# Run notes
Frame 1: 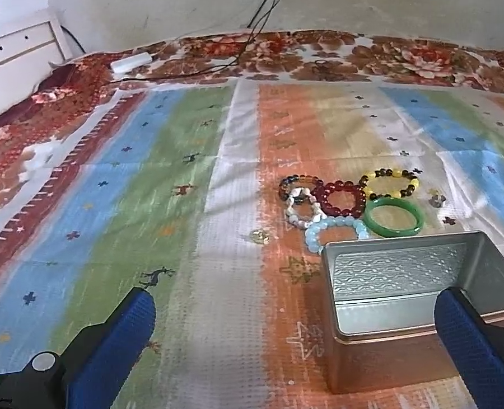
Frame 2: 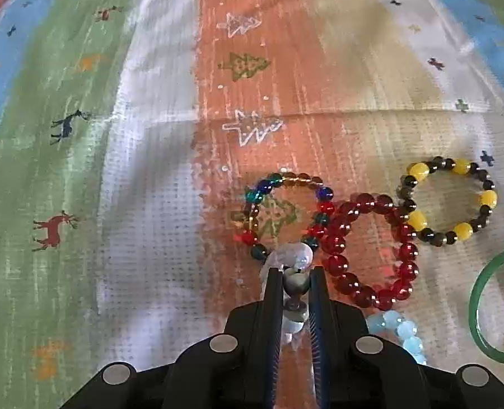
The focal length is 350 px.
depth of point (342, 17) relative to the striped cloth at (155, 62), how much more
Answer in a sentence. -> The depth gap between the striped cloth at (155, 62) and the farther point (342, 17) is 4.1cm.
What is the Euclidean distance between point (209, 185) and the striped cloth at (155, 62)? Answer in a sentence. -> As the crow flies, point (209, 185) to the striped cloth at (155, 62) is 13.3cm.
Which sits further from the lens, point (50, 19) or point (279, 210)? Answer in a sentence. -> Looking at point (279, 210) and point (50, 19), the one further back is point (50, 19).
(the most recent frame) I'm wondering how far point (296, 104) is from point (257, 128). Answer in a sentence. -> In the real scene, point (257, 128) and point (296, 104) are separated by 3.9cm, point to point.
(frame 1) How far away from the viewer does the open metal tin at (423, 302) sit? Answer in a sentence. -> From the lens, the open metal tin at (423, 302) is about 26.5cm away.
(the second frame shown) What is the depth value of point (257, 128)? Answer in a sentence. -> The photo places point (257, 128) at a depth of 24.2cm.
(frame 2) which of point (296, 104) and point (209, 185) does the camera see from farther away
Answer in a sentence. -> Of point (296, 104) and point (209, 185), the one with the larger depth is point (296, 104).
